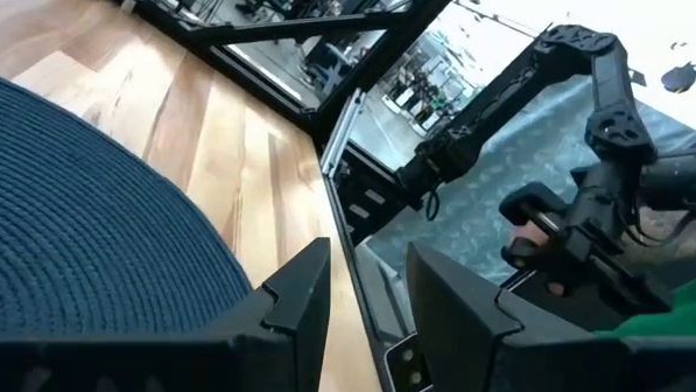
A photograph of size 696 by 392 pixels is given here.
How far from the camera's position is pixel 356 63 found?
0.60 meters

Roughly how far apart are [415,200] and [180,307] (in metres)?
0.59

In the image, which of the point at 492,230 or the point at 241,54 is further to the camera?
the point at 492,230

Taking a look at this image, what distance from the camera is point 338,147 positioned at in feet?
1.86

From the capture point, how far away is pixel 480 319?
0.212 ft

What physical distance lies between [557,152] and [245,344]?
7.136 feet

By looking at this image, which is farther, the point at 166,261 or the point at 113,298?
the point at 166,261

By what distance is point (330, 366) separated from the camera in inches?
10.74

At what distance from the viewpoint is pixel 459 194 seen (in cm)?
232.6

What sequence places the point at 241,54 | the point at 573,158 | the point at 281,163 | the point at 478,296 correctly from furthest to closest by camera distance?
the point at 573,158, the point at 241,54, the point at 281,163, the point at 478,296

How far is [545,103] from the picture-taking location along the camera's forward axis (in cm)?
197.3

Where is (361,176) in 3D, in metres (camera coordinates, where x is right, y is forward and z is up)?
(0.025, 0.681, 0.035)

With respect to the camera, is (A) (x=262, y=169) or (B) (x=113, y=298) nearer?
(B) (x=113, y=298)

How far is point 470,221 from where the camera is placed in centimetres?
224.7

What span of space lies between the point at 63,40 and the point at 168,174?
0.16 m

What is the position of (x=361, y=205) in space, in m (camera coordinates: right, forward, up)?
(0.026, 0.716, -0.018)

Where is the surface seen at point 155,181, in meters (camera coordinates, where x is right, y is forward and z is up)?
(-0.143, 0.276, 0.011)

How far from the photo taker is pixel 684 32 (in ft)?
7.27

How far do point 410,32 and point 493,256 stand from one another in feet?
5.84

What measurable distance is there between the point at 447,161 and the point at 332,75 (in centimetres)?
275.9

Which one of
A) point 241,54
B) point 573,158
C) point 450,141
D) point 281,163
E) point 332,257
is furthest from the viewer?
point 573,158

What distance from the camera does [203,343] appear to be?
0.03 metres

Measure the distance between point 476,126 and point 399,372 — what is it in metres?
0.53
